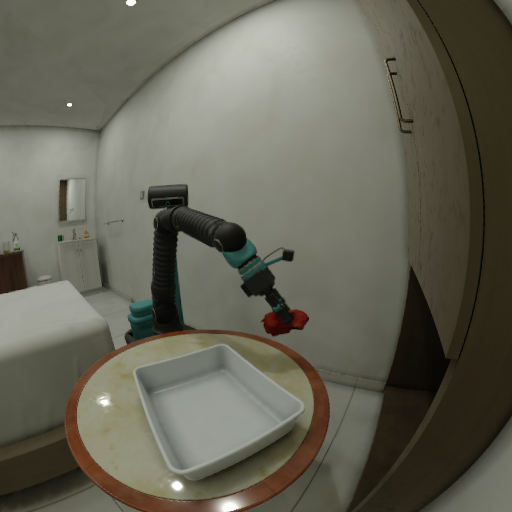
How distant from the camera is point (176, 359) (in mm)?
449

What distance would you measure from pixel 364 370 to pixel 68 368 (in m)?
1.33

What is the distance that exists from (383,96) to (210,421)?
1353 millimetres

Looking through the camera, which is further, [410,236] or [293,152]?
[293,152]

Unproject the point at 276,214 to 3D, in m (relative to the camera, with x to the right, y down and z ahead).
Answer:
(0.111, -0.224, 1.188)

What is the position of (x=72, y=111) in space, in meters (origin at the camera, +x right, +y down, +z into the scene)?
(-2.573, -2.027, 1.891)

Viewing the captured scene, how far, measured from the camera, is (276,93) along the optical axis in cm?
105.8

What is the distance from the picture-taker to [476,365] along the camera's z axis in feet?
0.48

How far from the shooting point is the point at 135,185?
2.05m

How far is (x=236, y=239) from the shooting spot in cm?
50.0

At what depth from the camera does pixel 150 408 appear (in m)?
0.31

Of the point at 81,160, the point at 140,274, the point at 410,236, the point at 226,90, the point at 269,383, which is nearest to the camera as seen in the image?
the point at 269,383

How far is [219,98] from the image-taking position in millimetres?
1287

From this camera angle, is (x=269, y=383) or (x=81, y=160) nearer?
(x=269, y=383)

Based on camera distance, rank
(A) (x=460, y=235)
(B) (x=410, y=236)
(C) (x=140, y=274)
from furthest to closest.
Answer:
(C) (x=140, y=274)
(B) (x=410, y=236)
(A) (x=460, y=235)

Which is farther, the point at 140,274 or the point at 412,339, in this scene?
the point at 140,274

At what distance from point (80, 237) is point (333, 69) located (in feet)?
12.18

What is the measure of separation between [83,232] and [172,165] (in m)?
2.40

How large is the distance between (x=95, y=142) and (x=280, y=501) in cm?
454.1

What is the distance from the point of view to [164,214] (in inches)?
28.55

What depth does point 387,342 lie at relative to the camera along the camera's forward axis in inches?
36.49

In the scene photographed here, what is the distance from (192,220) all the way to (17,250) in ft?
10.39

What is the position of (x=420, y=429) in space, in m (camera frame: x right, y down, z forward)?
(0.246, 0.260, 0.195)
